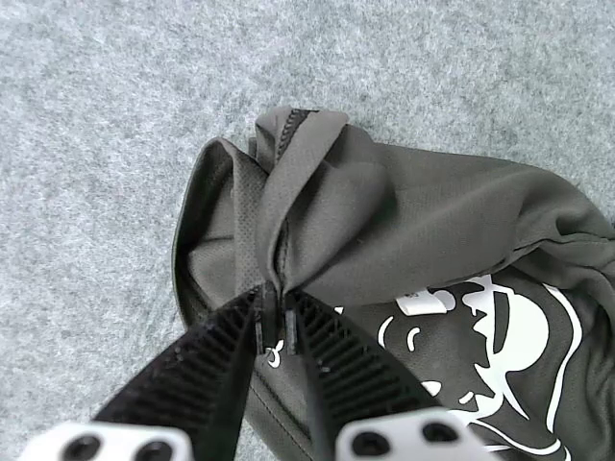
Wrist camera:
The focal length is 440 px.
If I'm looking through this camera, how far away is the spot at pixel (50, 26)? (Unit: millimetres) Number only.
200
What's the range from the camera to the spot at pixel (19, 34)? (Unit: millimetres) Number only.
199
Could you estimate how far the spot at pixel (330, 324) is from the camera? (Unit: millimetres) Number only.
110
What's the distance to the spot at pixel (21, 249) from the camera position? (Unit: millimetres) Number only.
204
